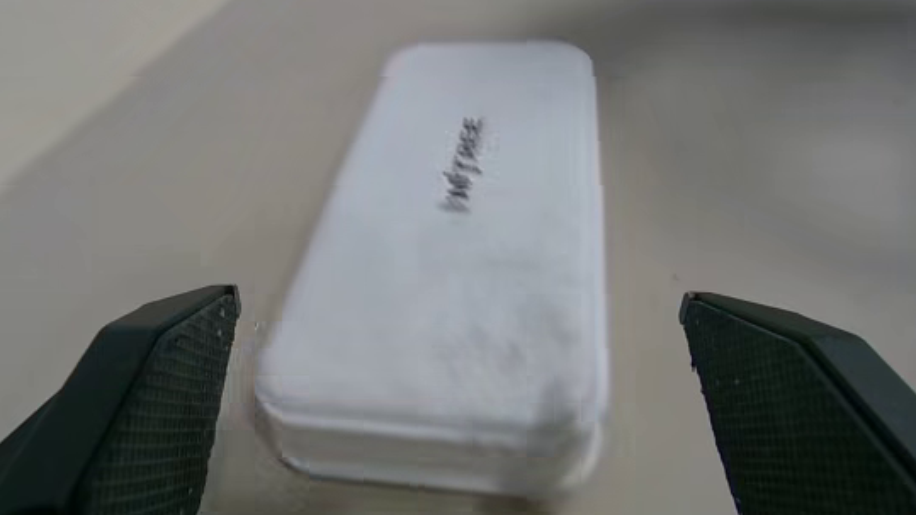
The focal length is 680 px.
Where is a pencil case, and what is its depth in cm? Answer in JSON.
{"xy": [463, 269], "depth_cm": 15.7}
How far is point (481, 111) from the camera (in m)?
0.209
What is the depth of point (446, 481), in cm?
14.3
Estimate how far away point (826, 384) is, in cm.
6.9
